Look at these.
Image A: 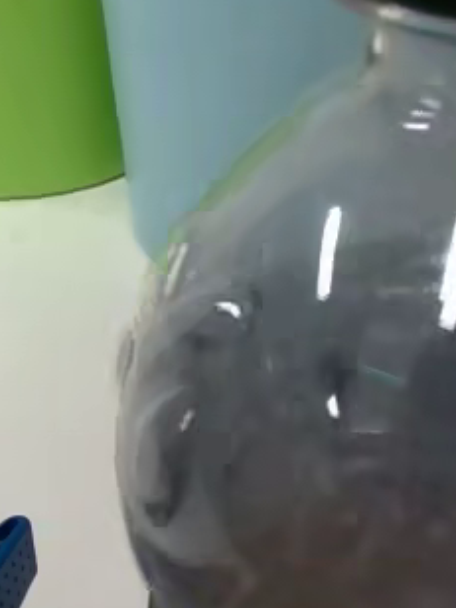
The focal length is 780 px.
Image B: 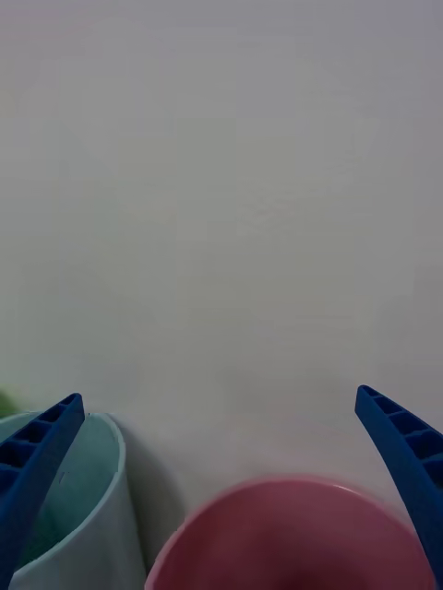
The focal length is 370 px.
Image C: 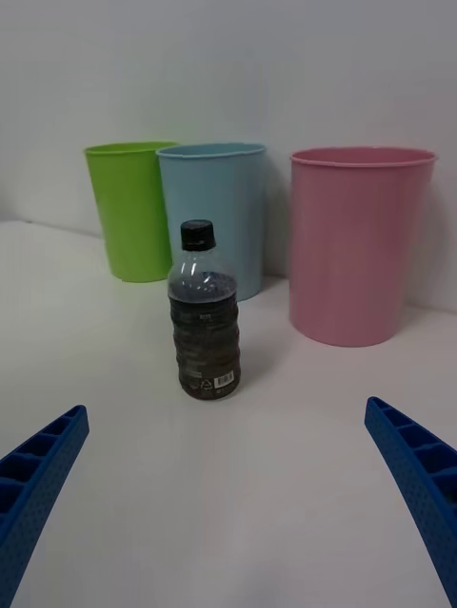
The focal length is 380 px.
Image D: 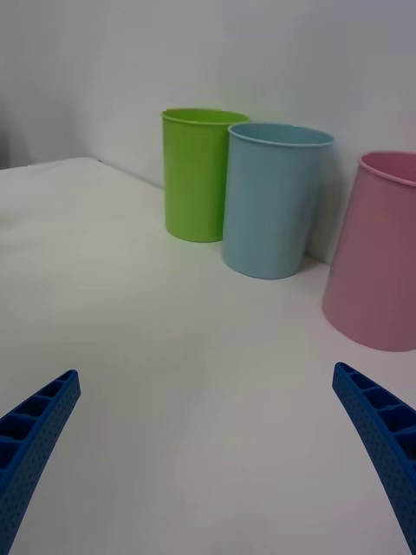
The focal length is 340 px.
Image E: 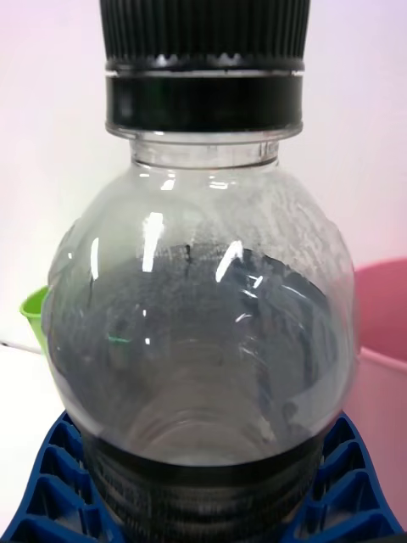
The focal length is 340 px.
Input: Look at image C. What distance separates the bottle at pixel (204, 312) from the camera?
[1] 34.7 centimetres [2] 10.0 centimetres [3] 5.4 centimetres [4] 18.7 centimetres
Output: [1]
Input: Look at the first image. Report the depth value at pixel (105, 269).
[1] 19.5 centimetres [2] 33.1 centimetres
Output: [2]
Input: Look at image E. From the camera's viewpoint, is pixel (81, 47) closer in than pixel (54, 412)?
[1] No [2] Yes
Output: [2]
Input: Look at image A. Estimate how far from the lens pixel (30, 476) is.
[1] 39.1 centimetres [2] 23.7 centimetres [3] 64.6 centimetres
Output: [2]
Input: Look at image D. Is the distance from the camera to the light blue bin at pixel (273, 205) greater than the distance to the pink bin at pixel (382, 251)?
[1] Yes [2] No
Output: [1]
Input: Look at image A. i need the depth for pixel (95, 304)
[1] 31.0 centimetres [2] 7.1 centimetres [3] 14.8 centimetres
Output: [1]
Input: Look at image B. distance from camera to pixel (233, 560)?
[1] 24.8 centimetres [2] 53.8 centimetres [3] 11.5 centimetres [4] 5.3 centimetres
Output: [1]
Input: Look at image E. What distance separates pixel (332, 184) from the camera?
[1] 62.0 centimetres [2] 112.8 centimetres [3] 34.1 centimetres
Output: [3]
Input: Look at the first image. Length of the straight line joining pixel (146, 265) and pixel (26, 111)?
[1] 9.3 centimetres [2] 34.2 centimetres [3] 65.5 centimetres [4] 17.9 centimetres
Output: [1]
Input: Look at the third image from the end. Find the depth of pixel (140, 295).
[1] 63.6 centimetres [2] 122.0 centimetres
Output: [1]
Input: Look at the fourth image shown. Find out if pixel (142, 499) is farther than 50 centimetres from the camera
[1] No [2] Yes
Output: [1]
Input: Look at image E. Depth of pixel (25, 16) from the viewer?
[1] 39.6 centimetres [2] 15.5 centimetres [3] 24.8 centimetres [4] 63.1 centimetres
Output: [1]
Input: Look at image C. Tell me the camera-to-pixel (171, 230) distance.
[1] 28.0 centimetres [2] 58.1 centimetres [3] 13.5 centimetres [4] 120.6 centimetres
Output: [2]
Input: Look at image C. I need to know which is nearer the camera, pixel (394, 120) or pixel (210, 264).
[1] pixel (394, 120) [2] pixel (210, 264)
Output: [2]
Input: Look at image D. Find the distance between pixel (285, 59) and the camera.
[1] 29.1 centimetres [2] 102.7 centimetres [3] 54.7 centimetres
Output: [3]
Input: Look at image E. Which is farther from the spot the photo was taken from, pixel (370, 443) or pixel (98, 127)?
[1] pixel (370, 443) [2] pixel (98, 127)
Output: [2]
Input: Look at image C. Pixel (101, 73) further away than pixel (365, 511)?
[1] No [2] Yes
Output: [2]
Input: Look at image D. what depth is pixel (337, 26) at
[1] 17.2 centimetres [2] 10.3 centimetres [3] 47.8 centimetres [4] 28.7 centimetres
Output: [3]
